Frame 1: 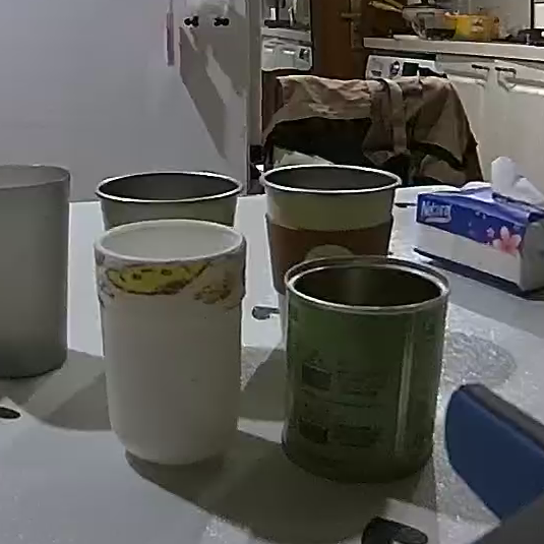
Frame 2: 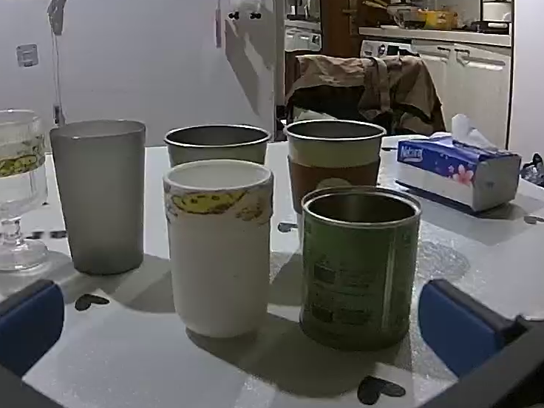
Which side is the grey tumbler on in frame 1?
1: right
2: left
2
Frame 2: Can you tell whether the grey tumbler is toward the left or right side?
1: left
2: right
1
